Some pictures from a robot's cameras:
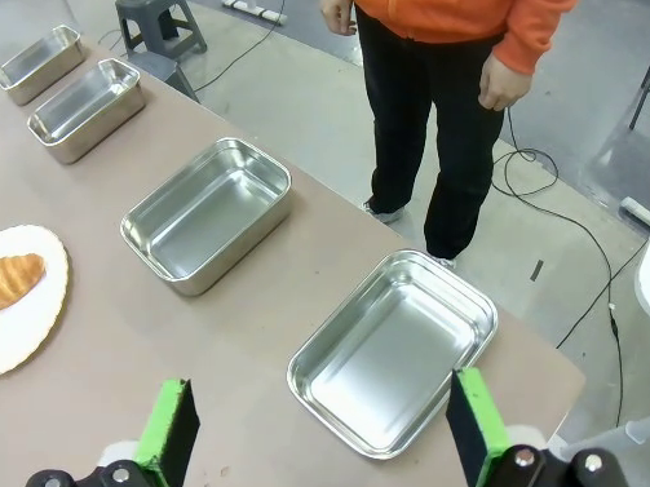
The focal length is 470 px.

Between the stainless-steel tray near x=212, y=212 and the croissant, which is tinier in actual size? The croissant.
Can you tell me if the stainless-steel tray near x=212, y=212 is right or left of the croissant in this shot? Right.
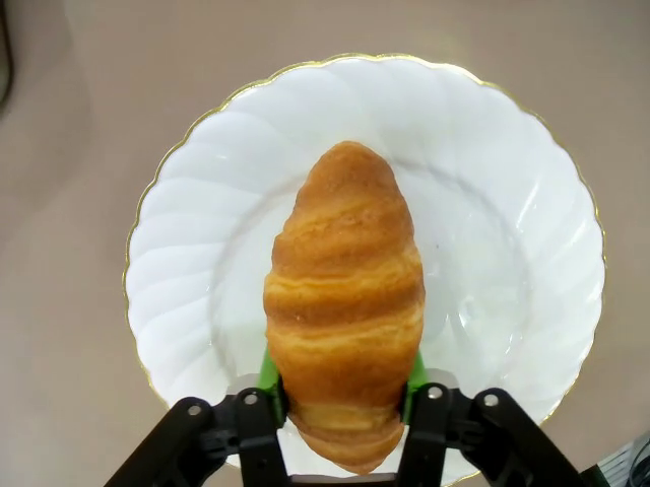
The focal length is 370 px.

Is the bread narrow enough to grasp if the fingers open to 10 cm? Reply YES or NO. YES.
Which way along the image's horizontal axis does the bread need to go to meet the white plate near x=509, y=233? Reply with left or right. Right.
